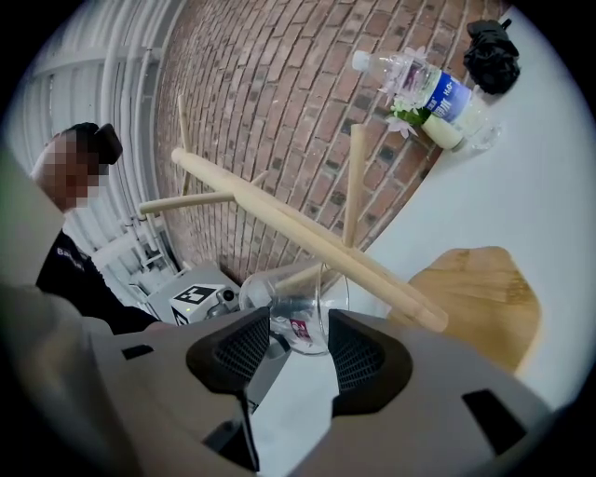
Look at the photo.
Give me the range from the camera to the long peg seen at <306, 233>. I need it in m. About 0.091 meters.
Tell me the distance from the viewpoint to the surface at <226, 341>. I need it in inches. About 2.1 inches.
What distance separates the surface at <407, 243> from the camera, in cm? About 23.1 centimeters.
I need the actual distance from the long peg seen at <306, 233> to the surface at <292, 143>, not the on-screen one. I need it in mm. About 416 millimeters.
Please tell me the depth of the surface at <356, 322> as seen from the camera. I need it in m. About 0.075 meters.
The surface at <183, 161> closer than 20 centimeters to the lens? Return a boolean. True
